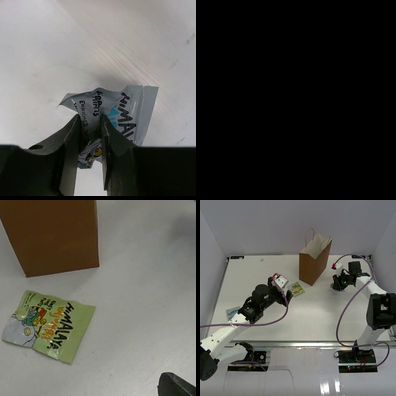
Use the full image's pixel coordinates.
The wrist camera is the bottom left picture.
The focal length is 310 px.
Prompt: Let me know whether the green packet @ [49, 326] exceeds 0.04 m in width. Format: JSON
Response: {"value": true}

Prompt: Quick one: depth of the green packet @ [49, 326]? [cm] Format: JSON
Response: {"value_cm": 41.0}

